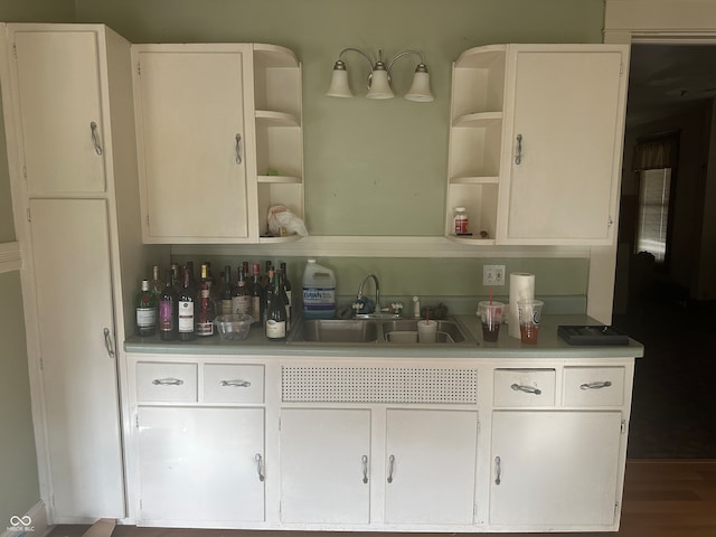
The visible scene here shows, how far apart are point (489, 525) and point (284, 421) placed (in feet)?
3.21

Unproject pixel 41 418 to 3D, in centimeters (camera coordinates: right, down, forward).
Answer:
(-134, 64, 206)

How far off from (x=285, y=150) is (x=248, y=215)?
1.51 feet

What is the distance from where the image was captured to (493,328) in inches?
80.5

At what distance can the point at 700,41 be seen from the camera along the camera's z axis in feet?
7.75

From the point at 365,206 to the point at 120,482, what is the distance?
5.53ft

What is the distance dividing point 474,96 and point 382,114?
0.46m

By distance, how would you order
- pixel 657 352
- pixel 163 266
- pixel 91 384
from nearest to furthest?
pixel 91 384
pixel 163 266
pixel 657 352

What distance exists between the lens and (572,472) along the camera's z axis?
6.64 feet

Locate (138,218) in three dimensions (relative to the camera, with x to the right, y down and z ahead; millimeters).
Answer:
(-973, -220, 2146)

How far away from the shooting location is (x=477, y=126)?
2383 millimetres

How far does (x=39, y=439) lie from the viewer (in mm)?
2068

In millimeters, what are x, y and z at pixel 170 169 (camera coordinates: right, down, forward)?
(-830, -439, 2148)

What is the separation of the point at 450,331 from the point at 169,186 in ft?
4.83

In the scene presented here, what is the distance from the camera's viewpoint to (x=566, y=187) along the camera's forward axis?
7.04 feet

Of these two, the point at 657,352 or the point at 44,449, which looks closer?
the point at 44,449

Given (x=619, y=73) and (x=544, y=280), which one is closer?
(x=619, y=73)

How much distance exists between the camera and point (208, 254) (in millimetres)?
2506

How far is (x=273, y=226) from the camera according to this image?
7.68 ft

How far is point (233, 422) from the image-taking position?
2.02 meters

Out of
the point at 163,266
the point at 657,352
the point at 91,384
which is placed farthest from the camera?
the point at 657,352

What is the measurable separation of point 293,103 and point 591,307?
1835 mm

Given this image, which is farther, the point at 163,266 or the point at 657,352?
the point at 657,352
